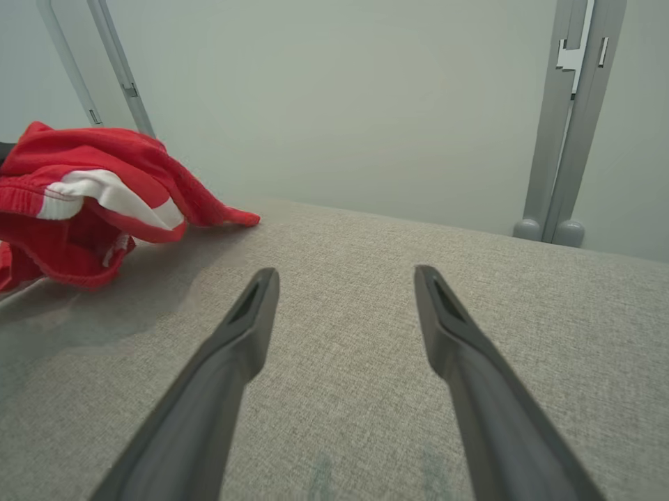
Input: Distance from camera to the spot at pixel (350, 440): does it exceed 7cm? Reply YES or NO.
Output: YES
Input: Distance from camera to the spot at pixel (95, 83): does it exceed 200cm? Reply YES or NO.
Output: NO
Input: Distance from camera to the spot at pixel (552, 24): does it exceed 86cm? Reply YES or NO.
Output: NO
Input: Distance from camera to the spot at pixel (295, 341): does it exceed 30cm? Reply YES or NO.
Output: NO
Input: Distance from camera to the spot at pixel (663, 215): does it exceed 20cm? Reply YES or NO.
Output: YES
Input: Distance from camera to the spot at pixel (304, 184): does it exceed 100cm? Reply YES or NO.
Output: NO
